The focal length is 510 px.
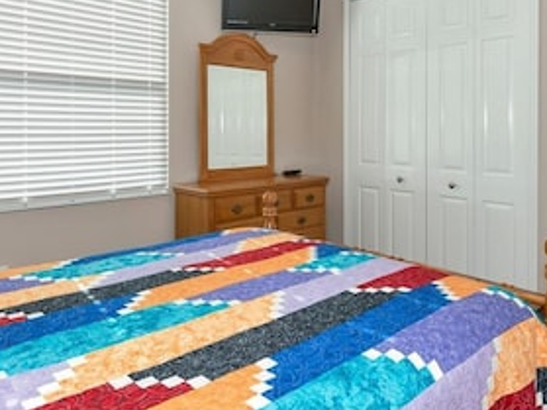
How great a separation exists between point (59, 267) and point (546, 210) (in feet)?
8.47

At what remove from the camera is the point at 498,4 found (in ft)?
9.84

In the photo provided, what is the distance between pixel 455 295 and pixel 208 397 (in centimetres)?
84

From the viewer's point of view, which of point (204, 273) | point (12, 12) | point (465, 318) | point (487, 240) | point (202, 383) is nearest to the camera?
point (202, 383)

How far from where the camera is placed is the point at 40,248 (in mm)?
3018

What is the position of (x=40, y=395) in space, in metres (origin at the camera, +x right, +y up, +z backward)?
(-0.44, -0.36, -1.07)

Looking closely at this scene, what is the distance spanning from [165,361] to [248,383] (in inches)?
8.7

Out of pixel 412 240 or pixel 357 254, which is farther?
pixel 412 240

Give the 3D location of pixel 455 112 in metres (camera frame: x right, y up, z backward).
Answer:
(1.24, 0.63, -3.31)

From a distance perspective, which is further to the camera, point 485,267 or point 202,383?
point 485,267

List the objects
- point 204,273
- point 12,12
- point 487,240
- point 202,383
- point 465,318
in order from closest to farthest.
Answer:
point 202,383 < point 465,318 < point 204,273 < point 12,12 < point 487,240

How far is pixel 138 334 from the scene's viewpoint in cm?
134

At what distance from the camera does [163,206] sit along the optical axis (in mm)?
3502

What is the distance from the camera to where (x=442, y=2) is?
3.31 metres

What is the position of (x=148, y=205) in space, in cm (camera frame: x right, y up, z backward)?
(-80, 2, -343)

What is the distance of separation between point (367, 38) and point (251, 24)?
35.9 inches

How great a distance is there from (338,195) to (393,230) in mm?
599

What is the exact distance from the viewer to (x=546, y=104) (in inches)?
112

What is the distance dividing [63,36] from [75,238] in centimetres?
118

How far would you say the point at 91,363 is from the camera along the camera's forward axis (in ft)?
3.93

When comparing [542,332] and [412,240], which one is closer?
[542,332]

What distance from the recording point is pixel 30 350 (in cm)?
127

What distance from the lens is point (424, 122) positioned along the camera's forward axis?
3.51m
